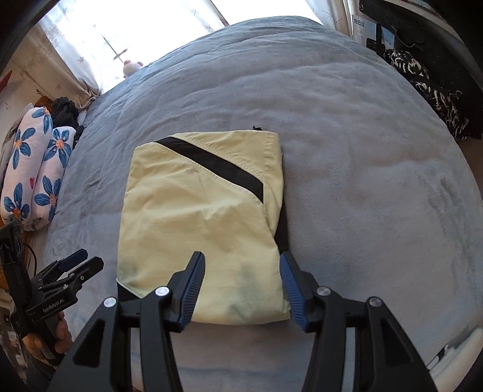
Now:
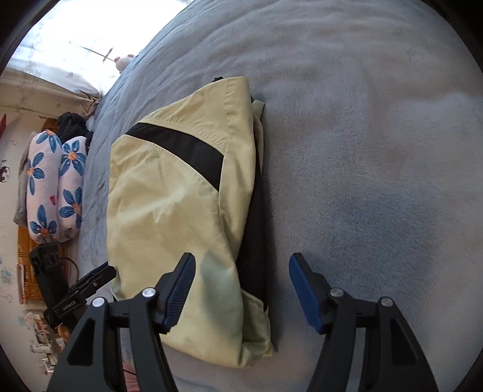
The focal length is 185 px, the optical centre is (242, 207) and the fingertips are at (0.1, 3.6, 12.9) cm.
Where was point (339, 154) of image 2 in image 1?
[329, 194]
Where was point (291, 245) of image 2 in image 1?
[300, 243]
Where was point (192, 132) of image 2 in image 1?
[232, 161]
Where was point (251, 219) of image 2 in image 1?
[280, 223]
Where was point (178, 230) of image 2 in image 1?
[228, 226]
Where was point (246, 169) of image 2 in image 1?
[278, 194]
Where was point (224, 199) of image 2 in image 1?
[266, 209]
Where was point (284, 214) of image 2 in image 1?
[295, 224]
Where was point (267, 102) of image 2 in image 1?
[285, 154]
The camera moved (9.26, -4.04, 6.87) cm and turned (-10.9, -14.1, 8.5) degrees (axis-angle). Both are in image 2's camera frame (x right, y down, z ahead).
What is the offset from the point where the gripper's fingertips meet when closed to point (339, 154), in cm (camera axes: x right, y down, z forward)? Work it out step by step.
Match in image 1: (329, 194)
Lens distortion: large, but it has little effect on this depth
Without the rotation = (329, 194) rotated by (10.9, 14.1, -8.5) degrees = (392, 133)
Disparity in x = 392 - 339 = 53 px
Pixels from centre = 392 - 242 = 150 px
Depth = (focal length * move right - pixels from centre * move ahead) / disparity = (185 * 9.26 - 150 * 6.87) / 53 = (1713.1 - 1030.5) / 53 = 682.6 / 53 = 12.9 cm
Right of the camera: about 7.8 cm
Down from the camera: about -4.2 cm
From the fingertips = (right, down, depth) - fingertips = (7.8, -4.2, 12.9) - (0.1, 3.6, 12.9) = (7.7, -7.8, 0.0) cm
Between the fingers? no
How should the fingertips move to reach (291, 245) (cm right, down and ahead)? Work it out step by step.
Match in image 1: (300, 243)
Lens distortion: small
Without the rotation = (300, 243) rotated by (10.9, 14.1, -8.5) degrees = (357, 196)
Disparity in x = 357 - 291 = 66 px
Pixels from centre = 357 - 242 = 115 px
Depth = (focal length * move right - pixels from centre * move ahead) / disparity = (185 * 9.26 - 115 * 6.87) / 66 = (1713.1 - 790.05) / 66 = 923.05 / 66 = 14.0 cm
Right of the camera: about 3.9 cm
Down from the camera: about 3.0 cm
From the fingertips = (right, down, depth) - fingertips = (3.9, 3.0, 14.0) - (0.1, 3.6, 12.9) = (3.8, -0.6, 1.1) cm
Between the fingers? maybe
